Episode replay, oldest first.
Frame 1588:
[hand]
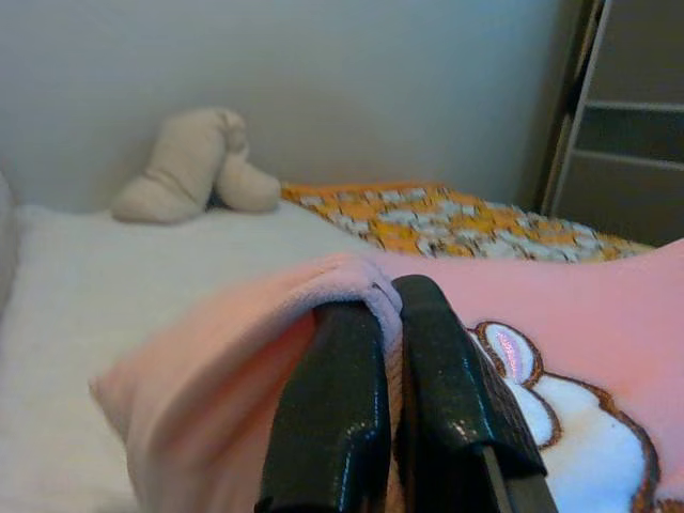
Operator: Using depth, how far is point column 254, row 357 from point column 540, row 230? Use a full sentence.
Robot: As the crow flies, point column 254, row 357 to point column 540, row 230 is 141.6 cm.
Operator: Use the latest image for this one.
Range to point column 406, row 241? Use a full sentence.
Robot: Along the camera's viewing axis, point column 406, row 241 is 115.4 cm out.
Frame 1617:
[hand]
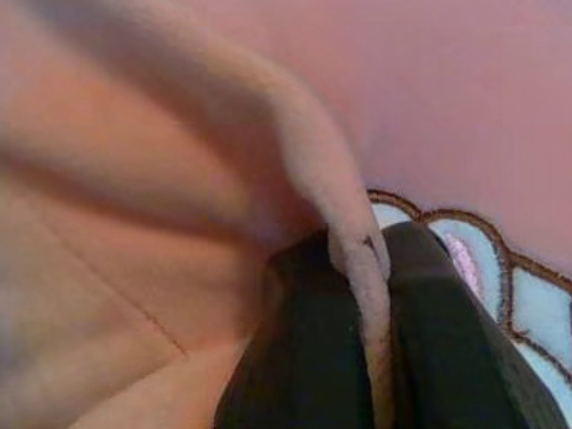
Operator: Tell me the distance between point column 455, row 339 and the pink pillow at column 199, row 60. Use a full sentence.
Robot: distance from point column 455, row 339 to the pink pillow at column 199, row 60 is roughly 5.6 cm
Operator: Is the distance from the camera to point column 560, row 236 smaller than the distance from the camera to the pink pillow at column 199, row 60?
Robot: No.
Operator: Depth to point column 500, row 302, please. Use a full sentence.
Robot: From where the picture was taken, point column 500, row 302 is about 11.0 cm away.
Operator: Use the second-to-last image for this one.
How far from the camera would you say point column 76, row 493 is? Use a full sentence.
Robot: Point column 76, row 493 has a depth from the camera of 41.2 cm.
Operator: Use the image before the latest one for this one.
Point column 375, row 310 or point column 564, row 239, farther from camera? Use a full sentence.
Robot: For point column 375, row 310 versus point column 564, row 239, the deeper object is point column 564, row 239.
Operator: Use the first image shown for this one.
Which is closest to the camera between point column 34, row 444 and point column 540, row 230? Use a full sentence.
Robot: Of the two, point column 34, row 444 and point column 540, row 230, the one nearest the camera is point column 34, row 444.
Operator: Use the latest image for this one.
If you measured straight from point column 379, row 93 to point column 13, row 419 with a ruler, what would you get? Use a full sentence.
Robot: As the crow flies, point column 379, row 93 to point column 13, row 419 is 8.7 cm.
